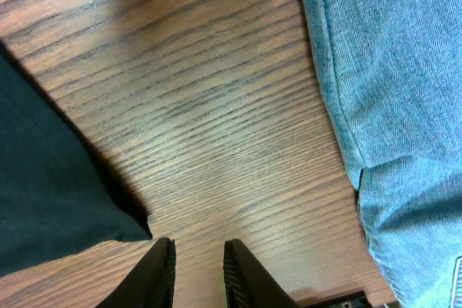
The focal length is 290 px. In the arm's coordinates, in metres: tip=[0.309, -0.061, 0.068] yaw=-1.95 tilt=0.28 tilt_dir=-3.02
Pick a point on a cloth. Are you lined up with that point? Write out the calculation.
Cloth: pixel (397, 40)
Spot straight below the gripper: (179, 126)
Gap right in the image ≈ 0.094 m
Gap up in the image ≈ 0.047 m
Image right, in the arm's axes = (cos(yaw), sin(yaw)) = (cos(-1.95), sin(-1.95)) = (-0.370, -0.929)
Image up, in the arm's axes = (-sin(yaw), cos(yaw)) = (0.929, -0.370)
Move = gap right × image right + gap up × image up = 0.094 × (-0.370, -0.929) + 0.047 × (0.929, -0.370) = (0.009, -0.105) m
Target = tip + move = (0.309, -0.061) + (0.009, -0.105) = (0.318, -0.166) m
Length of the move = √(0.009² + (-0.105)²) = 0.105 m
Lined up (within 0.02 m)? 0.105 ≥ 0.02, so no
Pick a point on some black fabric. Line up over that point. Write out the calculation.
Black fabric: pixel (18, 189)
Spot straight below the gripper: (179, 126)
Gap right in the image ≈ -0.096 m
Gap up in the image ≈ -0.036 m
Image right, in the arm's axes = (cos(yaw), sin(yaw)) = (cos(-1.95), sin(-1.95)) = (-0.370, -0.929)
Image up, in the arm's axes = (-sin(yaw), cos(yaw)) = (0.929, -0.370)
Move = gap right × image right + gap up × image up = -0.096 × (-0.370, -0.929) + (-0.036) × (0.929, -0.370) = (0.002, 0.103) m
Target = tip + move = (0.309, -0.061) + (0.002, 0.103) = (0.311, 0.042) m
Length of the move = √(0.002² + 0.103²) = 0.103 m
Lined up already (within 0.02 m)? 0.103 ≥ 0.02, so no
